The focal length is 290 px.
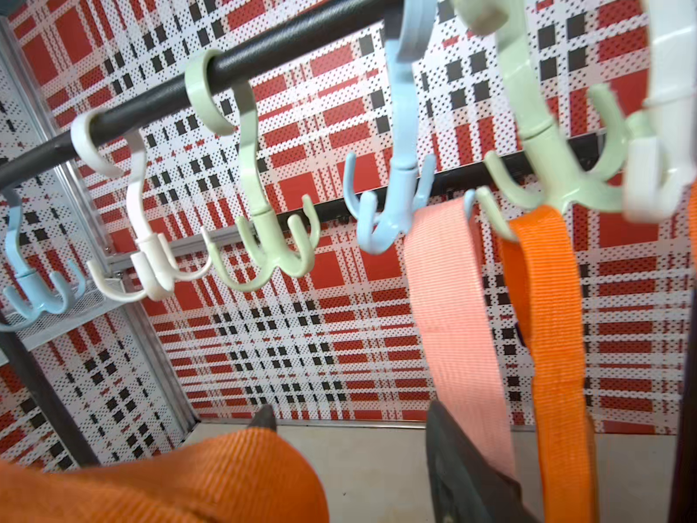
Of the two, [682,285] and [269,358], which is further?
[269,358]

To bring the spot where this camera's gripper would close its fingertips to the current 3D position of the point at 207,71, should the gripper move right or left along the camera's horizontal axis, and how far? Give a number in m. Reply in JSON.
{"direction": "left", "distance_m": 0.079}

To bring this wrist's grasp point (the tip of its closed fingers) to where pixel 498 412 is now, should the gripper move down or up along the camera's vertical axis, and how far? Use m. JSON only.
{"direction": "down", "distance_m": 0.018}

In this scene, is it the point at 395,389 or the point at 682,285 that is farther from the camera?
the point at 395,389

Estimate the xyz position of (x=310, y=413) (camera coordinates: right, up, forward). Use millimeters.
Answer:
(-95, -357, 741)

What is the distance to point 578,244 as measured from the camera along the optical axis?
439 mm

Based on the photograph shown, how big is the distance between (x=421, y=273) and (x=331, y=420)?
675mm

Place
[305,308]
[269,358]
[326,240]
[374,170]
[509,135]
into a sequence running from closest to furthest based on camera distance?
1. [509,135]
2. [374,170]
3. [326,240]
4. [305,308]
5. [269,358]

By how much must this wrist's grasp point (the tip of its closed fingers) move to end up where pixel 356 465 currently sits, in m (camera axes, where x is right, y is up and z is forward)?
(0.016, -0.314, 0.470)

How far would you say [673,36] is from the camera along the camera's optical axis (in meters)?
0.112

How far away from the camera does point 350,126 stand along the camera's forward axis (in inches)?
18.16

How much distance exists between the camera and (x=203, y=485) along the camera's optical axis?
0.065 metres

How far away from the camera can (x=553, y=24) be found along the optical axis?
0.354 metres

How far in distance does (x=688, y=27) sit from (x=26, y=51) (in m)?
0.939

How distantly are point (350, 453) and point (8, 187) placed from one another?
2.030 ft

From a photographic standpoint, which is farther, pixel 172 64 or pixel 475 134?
pixel 172 64

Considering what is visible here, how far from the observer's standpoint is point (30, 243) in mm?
575

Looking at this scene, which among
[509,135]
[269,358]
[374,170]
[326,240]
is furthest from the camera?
[269,358]

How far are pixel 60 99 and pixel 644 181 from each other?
0.892 meters

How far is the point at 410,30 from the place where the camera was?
0.124 metres

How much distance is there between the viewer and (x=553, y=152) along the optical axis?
132mm

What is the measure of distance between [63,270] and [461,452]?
84.3cm

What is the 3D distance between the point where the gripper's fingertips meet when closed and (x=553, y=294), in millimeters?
98

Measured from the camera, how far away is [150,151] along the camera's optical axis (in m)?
0.576

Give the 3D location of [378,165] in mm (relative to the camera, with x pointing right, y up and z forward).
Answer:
(48, 144, 471)

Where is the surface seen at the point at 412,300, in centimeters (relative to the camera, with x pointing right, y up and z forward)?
(3.5, -2.0, 16.2)

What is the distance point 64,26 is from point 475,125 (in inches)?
29.29
